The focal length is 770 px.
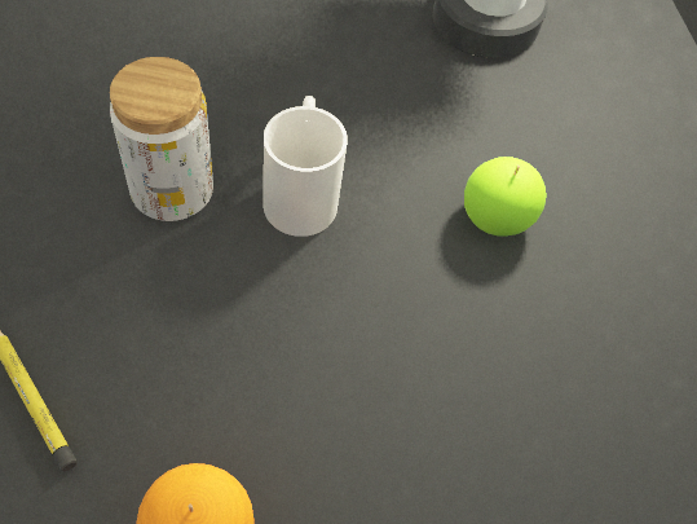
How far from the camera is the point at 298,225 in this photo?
648 mm

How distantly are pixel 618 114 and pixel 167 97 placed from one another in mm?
442

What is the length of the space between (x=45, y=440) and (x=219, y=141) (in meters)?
0.311

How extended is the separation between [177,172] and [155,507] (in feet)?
0.853

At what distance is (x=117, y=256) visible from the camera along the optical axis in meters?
0.633

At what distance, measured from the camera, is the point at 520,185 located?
63.5 centimetres

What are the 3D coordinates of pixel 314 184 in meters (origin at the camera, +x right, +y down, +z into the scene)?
(-0.027, -0.060, 0.602)

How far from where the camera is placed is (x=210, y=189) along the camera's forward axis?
0.657 metres

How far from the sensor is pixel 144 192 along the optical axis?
2.034ft

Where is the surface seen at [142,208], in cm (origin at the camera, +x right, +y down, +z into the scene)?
(-17.5, -4.5, 64.5)

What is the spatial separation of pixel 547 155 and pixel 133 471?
0.461m

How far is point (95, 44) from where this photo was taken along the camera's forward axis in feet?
2.483

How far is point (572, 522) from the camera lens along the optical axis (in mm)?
557

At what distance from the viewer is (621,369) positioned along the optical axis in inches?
24.61

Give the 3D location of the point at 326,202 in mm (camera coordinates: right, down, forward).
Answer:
(-18, -49, 632)

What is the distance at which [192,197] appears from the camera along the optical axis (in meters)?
0.634
